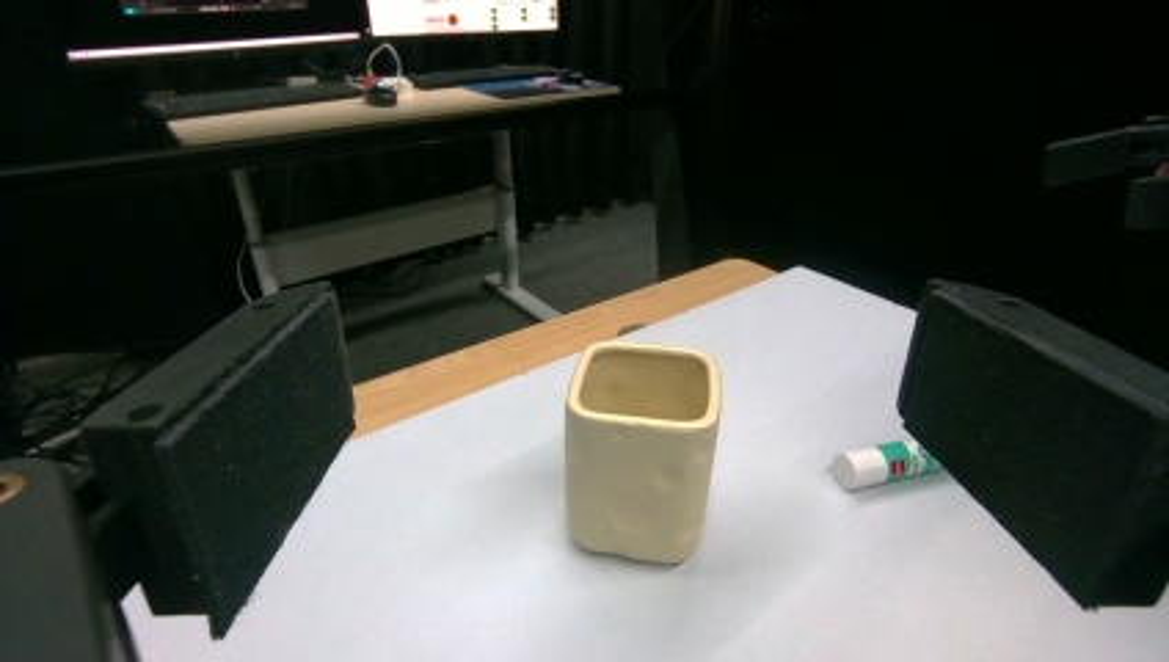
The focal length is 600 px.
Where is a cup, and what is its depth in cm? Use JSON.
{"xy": [635, 503], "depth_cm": 33.1}
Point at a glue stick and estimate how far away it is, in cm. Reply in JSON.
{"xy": [886, 462], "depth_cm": 40.6}
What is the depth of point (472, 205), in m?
1.954
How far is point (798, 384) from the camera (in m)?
0.525
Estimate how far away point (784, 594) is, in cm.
34.1
